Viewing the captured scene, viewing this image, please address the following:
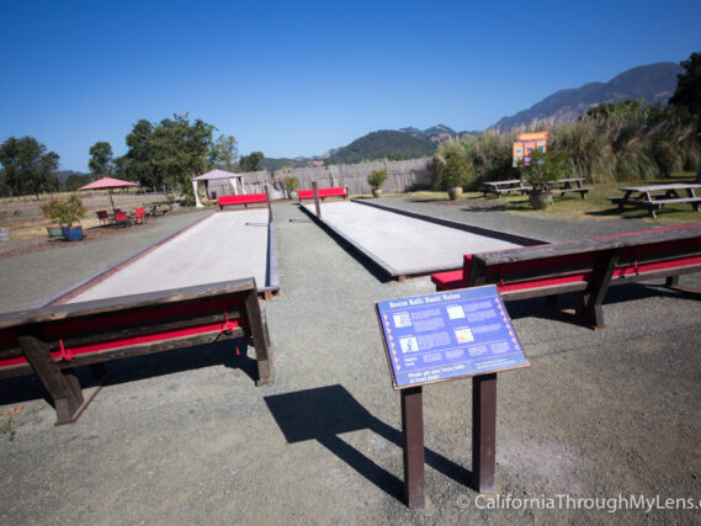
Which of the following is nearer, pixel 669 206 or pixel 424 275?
pixel 424 275

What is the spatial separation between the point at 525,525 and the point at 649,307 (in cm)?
356

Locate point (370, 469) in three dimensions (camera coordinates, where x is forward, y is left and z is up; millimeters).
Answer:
(2266, -124, -1289)

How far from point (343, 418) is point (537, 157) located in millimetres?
12132

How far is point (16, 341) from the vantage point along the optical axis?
8.98ft

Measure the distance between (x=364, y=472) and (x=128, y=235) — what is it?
15351 millimetres

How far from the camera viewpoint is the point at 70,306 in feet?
8.91

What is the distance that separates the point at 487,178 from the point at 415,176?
802cm

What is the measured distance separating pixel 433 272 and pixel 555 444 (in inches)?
139

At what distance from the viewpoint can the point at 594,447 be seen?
7.47ft

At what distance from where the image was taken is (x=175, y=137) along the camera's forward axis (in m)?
38.8

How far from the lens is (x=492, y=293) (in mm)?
2004

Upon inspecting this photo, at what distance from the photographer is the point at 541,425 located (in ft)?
8.21

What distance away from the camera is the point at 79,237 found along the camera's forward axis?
14.3 metres

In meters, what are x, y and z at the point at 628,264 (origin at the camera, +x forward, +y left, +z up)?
(3.70, -2.86, -0.01)

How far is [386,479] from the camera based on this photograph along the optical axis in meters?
2.18

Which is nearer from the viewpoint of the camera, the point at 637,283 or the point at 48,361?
the point at 48,361

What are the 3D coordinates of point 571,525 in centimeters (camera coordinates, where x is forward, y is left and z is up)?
(182, -111, -132)

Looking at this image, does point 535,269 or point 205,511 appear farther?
point 535,269

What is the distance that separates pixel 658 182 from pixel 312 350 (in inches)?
730

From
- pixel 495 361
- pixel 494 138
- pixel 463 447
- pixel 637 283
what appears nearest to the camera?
pixel 495 361

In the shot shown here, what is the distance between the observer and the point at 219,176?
2373 cm

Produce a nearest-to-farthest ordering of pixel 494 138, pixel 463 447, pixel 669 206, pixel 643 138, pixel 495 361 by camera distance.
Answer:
pixel 495 361
pixel 463 447
pixel 669 206
pixel 643 138
pixel 494 138
